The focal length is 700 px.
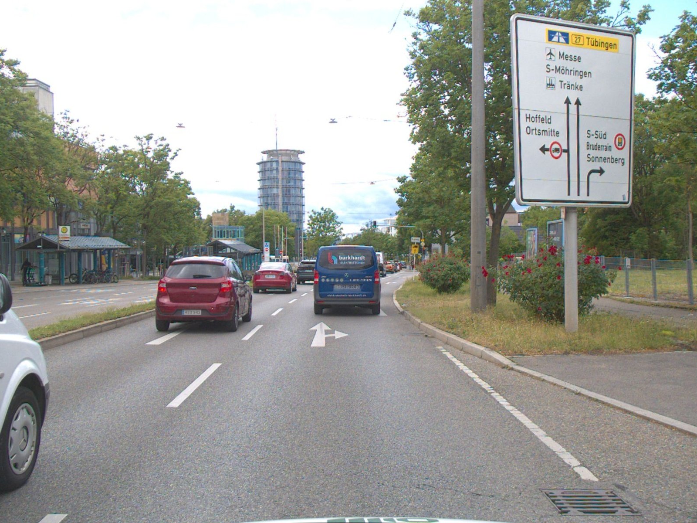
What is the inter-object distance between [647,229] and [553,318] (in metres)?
58.3

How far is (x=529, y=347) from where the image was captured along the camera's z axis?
10655 mm

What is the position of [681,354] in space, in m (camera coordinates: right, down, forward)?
(4.73, 1.26, 10.01)

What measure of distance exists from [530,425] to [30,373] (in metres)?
4.36

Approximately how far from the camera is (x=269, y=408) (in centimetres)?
724

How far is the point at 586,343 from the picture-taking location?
419 inches

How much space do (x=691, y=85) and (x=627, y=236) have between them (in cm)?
5397

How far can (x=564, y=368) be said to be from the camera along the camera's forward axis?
926cm

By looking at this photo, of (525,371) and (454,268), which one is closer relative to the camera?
(525,371)

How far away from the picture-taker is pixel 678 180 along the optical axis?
16068 millimetres

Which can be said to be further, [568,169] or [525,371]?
[568,169]

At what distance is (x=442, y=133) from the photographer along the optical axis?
17.4m

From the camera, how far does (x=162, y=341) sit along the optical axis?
500 inches

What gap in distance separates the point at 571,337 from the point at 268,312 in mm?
10332

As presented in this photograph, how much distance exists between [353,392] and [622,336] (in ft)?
16.1

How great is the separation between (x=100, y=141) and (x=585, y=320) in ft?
188

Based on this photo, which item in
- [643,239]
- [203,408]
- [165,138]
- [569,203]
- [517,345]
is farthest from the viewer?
[165,138]

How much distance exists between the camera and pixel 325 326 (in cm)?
1581

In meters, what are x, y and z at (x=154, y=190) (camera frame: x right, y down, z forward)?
(-19.55, -6.88, 70.96)

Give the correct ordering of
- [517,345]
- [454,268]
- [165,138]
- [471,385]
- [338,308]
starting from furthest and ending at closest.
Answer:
[165,138]
[454,268]
[338,308]
[517,345]
[471,385]

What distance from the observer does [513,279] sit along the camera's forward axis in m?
14.5

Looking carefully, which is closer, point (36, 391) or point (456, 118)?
point (36, 391)

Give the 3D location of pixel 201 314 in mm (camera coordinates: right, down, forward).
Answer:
(-2854, 991, 13678)
